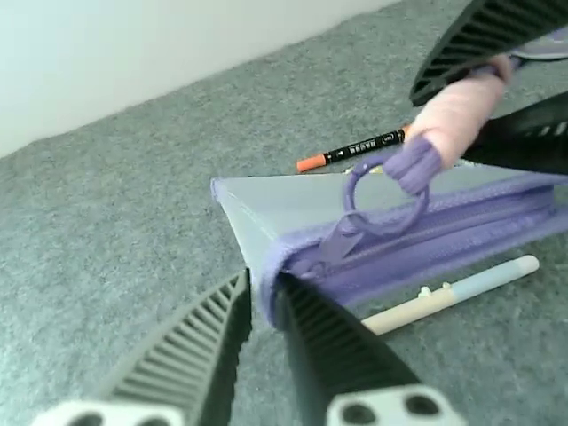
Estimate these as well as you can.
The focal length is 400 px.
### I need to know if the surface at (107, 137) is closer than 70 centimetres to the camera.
yes

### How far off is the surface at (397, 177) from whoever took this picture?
about 10.4 centimetres

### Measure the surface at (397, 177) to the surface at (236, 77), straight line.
about 41.8 centimetres

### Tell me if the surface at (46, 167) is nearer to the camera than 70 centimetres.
yes

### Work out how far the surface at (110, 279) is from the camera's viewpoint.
about 31.9 centimetres

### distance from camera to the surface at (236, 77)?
about 48.4 centimetres

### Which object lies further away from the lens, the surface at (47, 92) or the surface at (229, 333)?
the surface at (47, 92)

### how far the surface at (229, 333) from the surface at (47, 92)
about 43.6 centimetres

